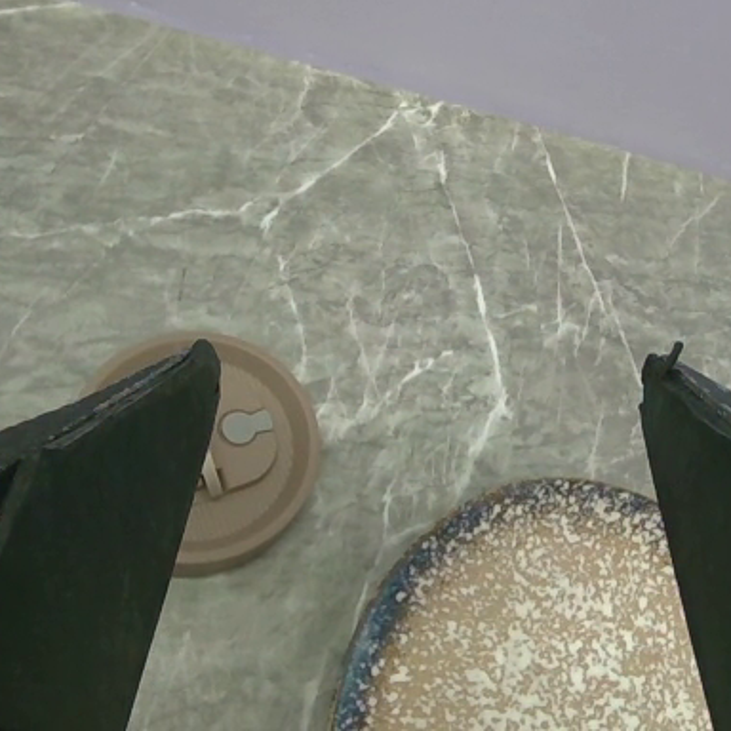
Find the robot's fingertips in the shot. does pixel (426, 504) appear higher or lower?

Lower

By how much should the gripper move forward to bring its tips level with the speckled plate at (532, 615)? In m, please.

0.027 m

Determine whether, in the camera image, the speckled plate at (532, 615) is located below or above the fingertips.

Below

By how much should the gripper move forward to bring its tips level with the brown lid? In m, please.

0.076 m

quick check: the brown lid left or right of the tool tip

Left

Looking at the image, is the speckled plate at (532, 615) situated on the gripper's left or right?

Right

